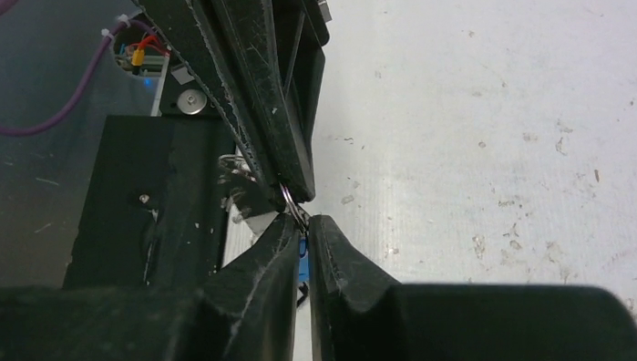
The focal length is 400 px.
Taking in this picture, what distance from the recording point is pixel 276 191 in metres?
0.137

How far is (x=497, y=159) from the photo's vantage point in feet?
1.259

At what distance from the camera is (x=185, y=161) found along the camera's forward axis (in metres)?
0.380

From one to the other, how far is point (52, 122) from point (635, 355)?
0.435 m

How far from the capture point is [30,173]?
1.237ft

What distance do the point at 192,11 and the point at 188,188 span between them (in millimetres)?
267

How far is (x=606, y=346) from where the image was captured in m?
0.032

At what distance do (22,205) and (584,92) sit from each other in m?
0.570

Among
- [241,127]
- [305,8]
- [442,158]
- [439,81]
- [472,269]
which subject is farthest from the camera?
[439,81]

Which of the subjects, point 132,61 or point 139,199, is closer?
point 139,199

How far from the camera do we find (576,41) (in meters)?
0.434

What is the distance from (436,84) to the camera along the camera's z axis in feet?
1.357

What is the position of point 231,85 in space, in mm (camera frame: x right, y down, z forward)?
(-29, -31, 130)

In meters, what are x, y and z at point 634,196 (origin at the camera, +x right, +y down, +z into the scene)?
(0.295, 0.015, 0.371)

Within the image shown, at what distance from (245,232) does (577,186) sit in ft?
1.027

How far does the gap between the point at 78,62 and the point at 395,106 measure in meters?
0.347

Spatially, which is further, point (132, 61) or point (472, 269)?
point (132, 61)

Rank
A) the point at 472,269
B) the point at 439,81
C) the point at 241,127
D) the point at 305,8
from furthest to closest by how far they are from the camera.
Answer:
the point at 439,81, the point at 472,269, the point at 305,8, the point at 241,127

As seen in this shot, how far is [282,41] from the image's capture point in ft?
0.504

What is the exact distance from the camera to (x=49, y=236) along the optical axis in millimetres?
355

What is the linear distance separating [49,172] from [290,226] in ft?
1.167

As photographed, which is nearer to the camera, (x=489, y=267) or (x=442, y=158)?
(x=489, y=267)

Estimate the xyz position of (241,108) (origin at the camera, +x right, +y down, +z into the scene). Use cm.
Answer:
(-2.6, -2.4, 13.1)
